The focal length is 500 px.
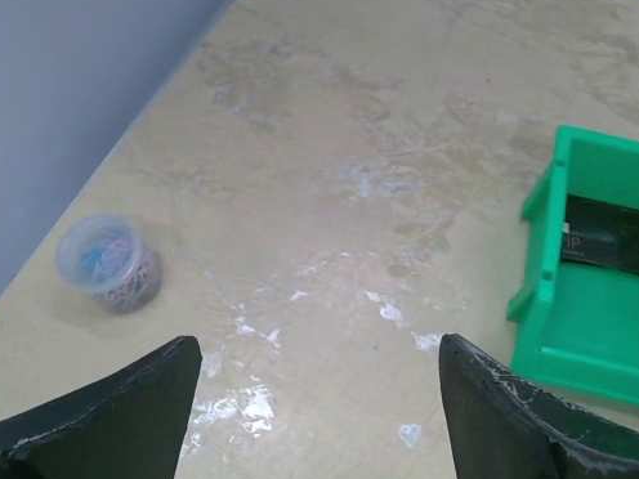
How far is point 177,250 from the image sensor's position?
1.382 feet

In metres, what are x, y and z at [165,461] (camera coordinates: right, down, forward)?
(-0.037, 0.053, 0.118)

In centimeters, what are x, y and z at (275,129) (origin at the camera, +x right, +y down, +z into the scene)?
(-4.1, -10.1, 47.2)

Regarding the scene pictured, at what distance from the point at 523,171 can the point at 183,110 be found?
0.320 m

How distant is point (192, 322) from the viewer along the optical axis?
0.392 m

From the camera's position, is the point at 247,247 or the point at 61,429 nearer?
the point at 61,429

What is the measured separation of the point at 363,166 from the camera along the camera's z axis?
0.449m

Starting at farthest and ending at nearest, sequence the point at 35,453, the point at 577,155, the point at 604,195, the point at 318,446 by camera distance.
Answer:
the point at 604,195, the point at 577,155, the point at 318,446, the point at 35,453

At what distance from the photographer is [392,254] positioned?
0.409 metres

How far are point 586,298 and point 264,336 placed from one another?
25.4cm

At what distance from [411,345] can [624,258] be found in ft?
0.610

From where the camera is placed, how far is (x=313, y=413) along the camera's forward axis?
0.357 m

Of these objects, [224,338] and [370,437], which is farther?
[224,338]

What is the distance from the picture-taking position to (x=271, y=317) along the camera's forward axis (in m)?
0.391

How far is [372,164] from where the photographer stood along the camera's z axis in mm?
449

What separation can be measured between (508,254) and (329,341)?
163mm

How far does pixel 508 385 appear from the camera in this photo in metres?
0.098

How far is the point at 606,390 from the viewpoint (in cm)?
32.2

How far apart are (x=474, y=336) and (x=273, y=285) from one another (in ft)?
0.532

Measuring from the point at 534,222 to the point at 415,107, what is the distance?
156 mm

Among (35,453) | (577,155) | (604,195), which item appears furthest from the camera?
(604,195)

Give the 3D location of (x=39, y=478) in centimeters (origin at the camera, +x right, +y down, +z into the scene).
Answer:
(-3.9, 3.3, 6.9)
